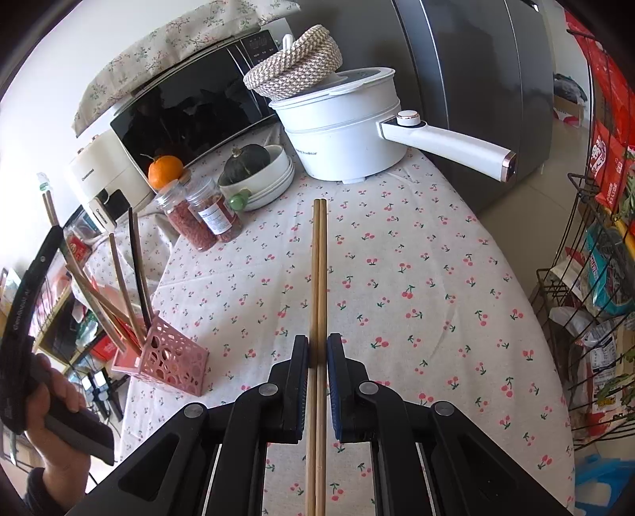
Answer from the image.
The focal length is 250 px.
how much deeper in the frame is the spot at pixel (217, 348) than the spot at pixel (435, 321)
Answer in cm. Tell me briefly.
About 7.0cm.
